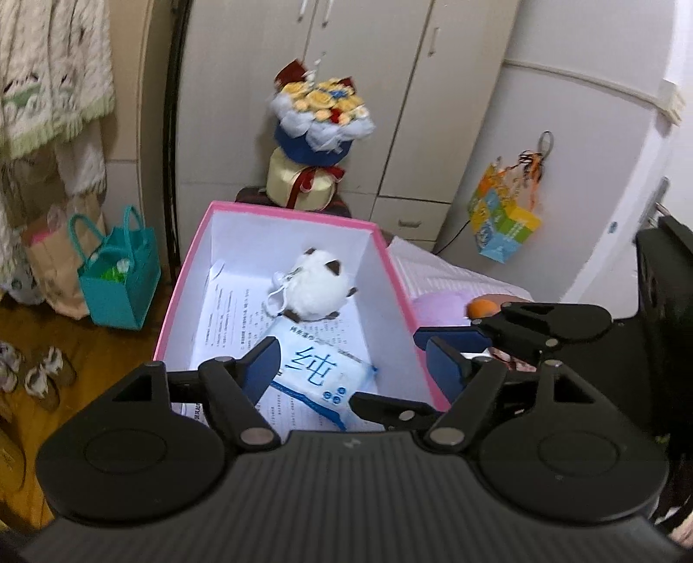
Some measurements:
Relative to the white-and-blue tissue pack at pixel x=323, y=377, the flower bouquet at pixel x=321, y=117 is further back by 360 mm.
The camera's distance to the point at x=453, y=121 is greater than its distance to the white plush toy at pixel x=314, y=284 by 669 mm.
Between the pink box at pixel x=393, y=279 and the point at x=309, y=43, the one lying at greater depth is the point at x=309, y=43.
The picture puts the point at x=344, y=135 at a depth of 702 mm.
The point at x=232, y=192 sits 970 mm from the camera.
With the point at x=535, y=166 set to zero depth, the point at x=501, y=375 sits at -701 mm.
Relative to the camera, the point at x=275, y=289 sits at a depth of 406 mm.
